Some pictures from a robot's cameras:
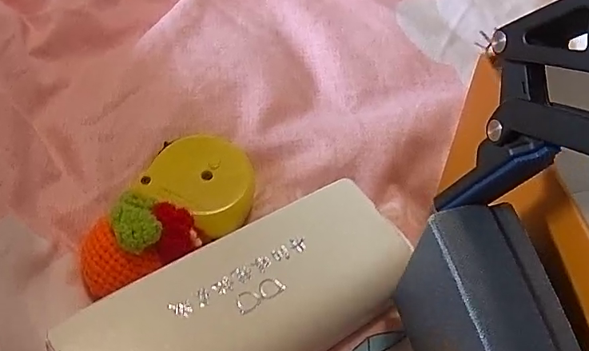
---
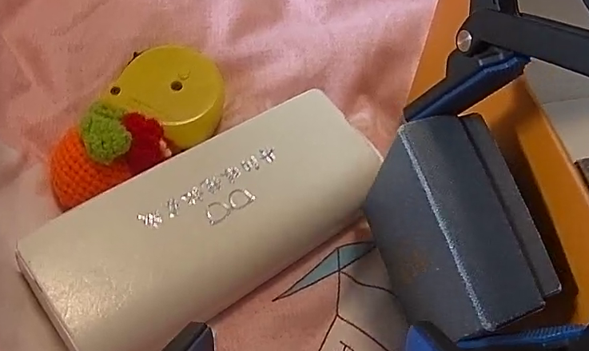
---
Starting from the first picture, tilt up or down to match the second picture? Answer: down
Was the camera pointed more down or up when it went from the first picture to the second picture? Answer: down
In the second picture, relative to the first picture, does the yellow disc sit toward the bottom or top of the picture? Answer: top
